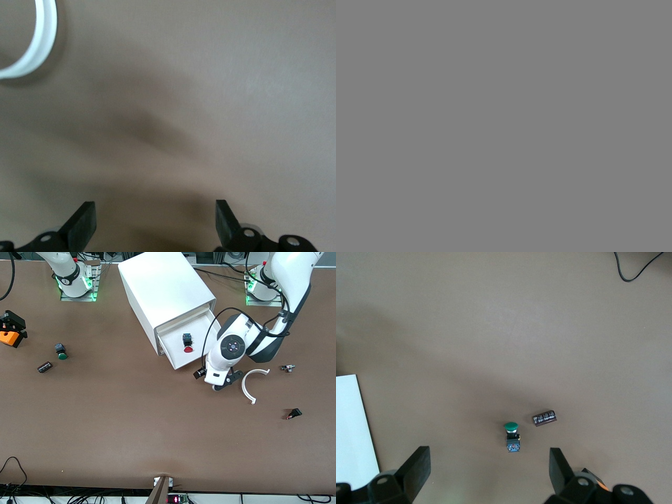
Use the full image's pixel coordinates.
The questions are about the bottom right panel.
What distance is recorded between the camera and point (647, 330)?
540mm

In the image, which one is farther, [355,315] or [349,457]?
[355,315]

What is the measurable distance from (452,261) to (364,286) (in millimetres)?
253

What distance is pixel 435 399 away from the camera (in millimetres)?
589

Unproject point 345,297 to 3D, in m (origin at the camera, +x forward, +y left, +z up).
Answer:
(0.556, 0.440, 0.223)

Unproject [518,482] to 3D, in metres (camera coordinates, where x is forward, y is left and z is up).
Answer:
(0.619, -0.040, -0.317)

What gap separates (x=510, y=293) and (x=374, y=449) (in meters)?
0.614

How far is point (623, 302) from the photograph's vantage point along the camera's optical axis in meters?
0.532

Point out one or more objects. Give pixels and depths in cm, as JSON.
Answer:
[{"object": "small dark cylinder", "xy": [545, 418], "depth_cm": 56.2}, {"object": "green button", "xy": [512, 437], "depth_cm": 57.7}]

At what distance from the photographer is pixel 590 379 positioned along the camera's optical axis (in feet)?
1.853

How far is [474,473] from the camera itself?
24.38 inches

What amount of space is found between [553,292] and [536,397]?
28.7 centimetres

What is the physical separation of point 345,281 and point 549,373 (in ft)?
2.005

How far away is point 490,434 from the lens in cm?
59.9

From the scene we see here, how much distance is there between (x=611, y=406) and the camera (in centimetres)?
57.4

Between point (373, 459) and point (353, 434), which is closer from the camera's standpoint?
point (353, 434)

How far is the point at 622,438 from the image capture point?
587 millimetres
